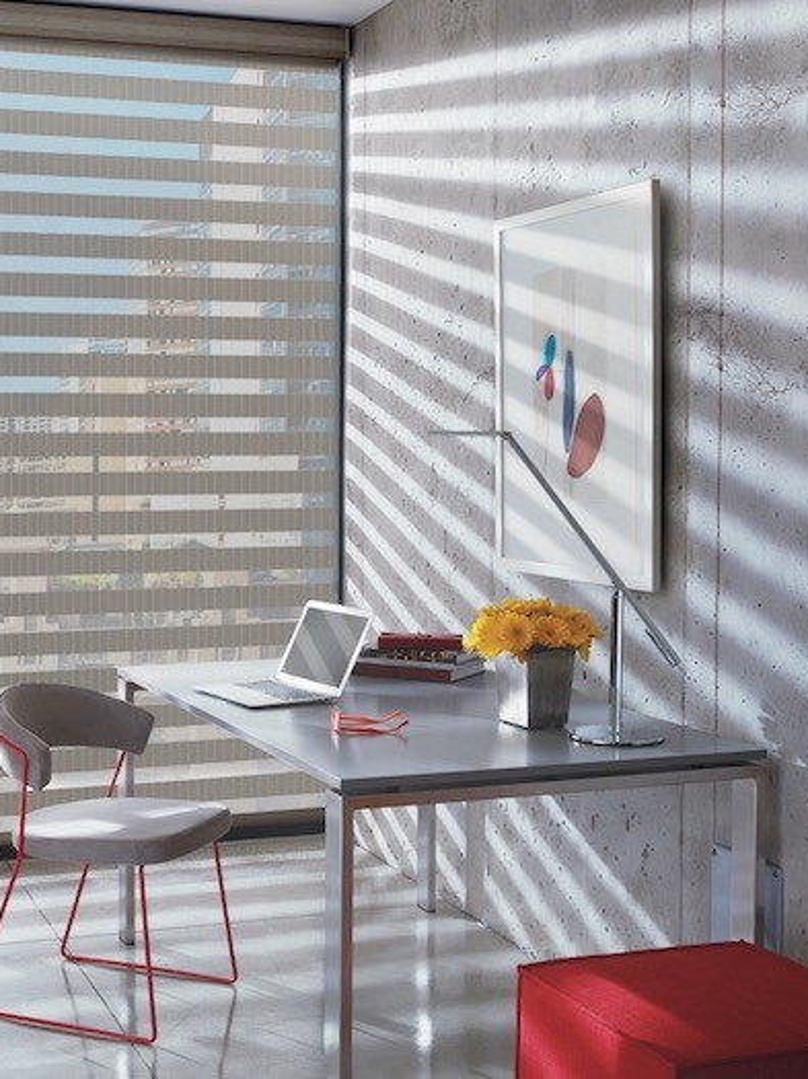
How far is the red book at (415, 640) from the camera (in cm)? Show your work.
Edges: (376, 640), (463, 643)
Real span ~ 22.7 cm
Apparent span = sqrt((463 - 376)**2 + (643 - 640)**2) = 87 px
Focal length ~ 1570 px
Distance = focal length * real span / apparent span = 1570 * 22.7 / 87 = 409.6 cm
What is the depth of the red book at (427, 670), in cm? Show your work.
Edges: (354, 670), (484, 671)
Real span ~ 33.1 cm
Apparent span = sqrt((484 - 354)**2 + (671 - 670)**2) = 130 px
Distance = focal length * real span / apparent span = 1570 * 33.1 / 130 = 399.7 cm
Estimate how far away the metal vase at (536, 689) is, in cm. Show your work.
Edges: (536, 648), (536, 731)
Real span ~ 17.5 cm
Apparent span = 731 - 648 = 83 px
Distance = focal length * real span / apparent span = 1570 * 17.5 / 83 = 331.0 cm
